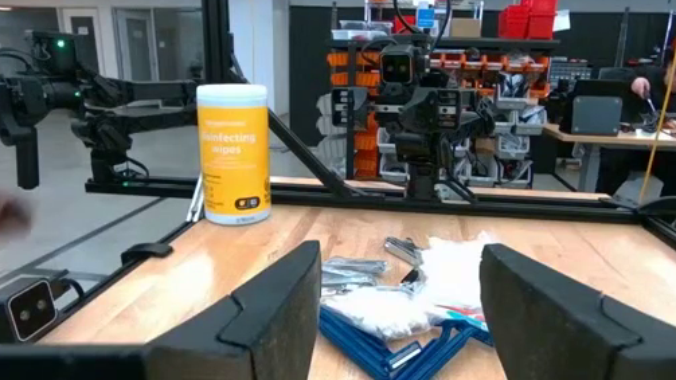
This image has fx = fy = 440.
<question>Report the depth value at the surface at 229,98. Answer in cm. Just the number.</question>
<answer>64.7</answer>
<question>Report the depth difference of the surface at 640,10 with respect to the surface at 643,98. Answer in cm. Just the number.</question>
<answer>238.9</answer>
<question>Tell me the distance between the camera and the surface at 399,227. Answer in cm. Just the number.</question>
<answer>70.1</answer>
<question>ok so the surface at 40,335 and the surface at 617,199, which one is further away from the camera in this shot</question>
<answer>surface at 617,199</answer>
